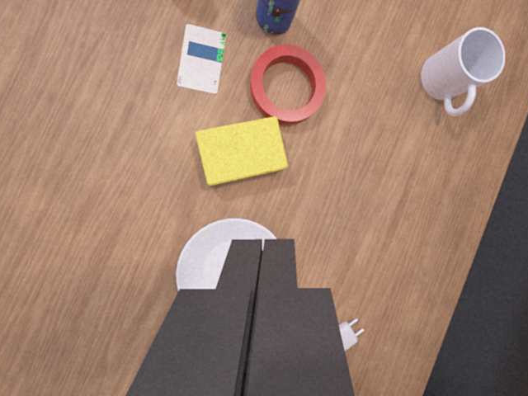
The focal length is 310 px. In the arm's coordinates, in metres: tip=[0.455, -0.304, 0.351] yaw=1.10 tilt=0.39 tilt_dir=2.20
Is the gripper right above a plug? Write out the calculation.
Plug: pixel (349, 334)
Going straight down, the gripper lands at: (239, 213)
Gap right in the picture ≈ 0.156 m
Gap up in the picture ≈ -0.180 m
Picture right, in the arm's axes = (cos(yaw), sin(yaw)) = (cos(1.10), sin(1.10)) = (0.454, 0.891)
Picture up, in the arm's axes = (-sin(yaw), cos(yaw)) = (-0.891, 0.454)
Move = gap right · picture right + gap up · picture up = 0.156 · (0.454, 0.891) + (-0.180) · (-0.891, 0.454) = (0.231, 0.057) m
Target = tip + move = (0.455, -0.304) + (0.231, 0.057) = (0.686, -0.247) m
Distance to move = √(0.231² + 0.057²) = 0.238 m
Lined up (within 0.02 m)? 0.238 ≥ 0.02, so no
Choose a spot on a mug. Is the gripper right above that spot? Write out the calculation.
Mug: pixel (451, 73)
Going straight down, the gripper lands at: (239, 213)
Gap right in the picture ≈ 0.294 m
Gap up in the picture ≈ 0.196 m
Picture right, in the arm's axes = (cos(yaw), sin(yaw)) = (cos(1.10), sin(1.10)) = (0.454, 0.891)
Picture up, in the arm's axes = (-sin(yaw), cos(yaw)) = (-0.891, 0.454)
Move = gap right · picture right + gap up · picture up = 0.294 · (0.454, 0.891) + 0.196 · (-0.891, 0.454) = (-0.041, 0.351) m
Target = tip + move = (0.455, -0.304) + (-0.041, 0.351) = (0.414, 0.047) m
Distance to move = √((-0.041)² + 0.351²) = 0.353 m
Lined up (within 0.02 m)? 0.353 ≥ 0.02, so no
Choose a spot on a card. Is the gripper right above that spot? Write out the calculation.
Card: pixel (201, 58)
Going straight down, the gripper lands at: (239, 213)
Gap right in the picture ≈ -0.050 m
Gap up in the picture ≈ 0.215 m
Picture right, in the arm's axes = (cos(yaw), sin(yaw)) = (cos(1.10), sin(1.10)) = (0.454, 0.891)
Picture up, in the arm's axes = (-sin(yaw), cos(yaw)) = (-0.891, 0.454)
Move = gap right · picture right + gap up · picture up = -0.050 · (0.454, 0.891) + 0.215 · (-0.891, 0.454) = (-0.214, 0.053) m
Target = tip + move = (0.455, -0.304) + (-0.214, 0.053) = (0.241, -0.251) m
Distance to move = √((-0.214)² + 0.053²) = 0.220 m
Lined up (within 0.02 m)? 0.220 ≥ 0.02, so no
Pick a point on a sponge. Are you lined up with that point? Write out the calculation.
Sponge: pixel (242, 150)
Going straight down, the gripper lands at: (239, 213)
Gap right in the picture ≈ 0.002 m
Gap up in the picture ≈ 0.084 m
Picture right, in the arm's axes = (cos(yaw), sin(yaw)) = (cos(1.10), sin(1.10)) = (0.454, 0.891)
Picture up, in the arm's axes = (-sin(yaw), cos(yaw)) = (-0.891, 0.454)
Move = gap right · picture right + gap up · picture up = 0.002 · (0.454, 0.891) + 0.084 · (-0.891, 0.454) = (-0.074, 0.040) m
Target = tip + move = (0.455, -0.304) + (-0.074, 0.040) = (0.381, -0.264) m
Distance to move = √((-0.074)² + 0.040²) = 0.084 m
Lined up (within 0.02 m)? 0.084 ≥ 0.02, so no
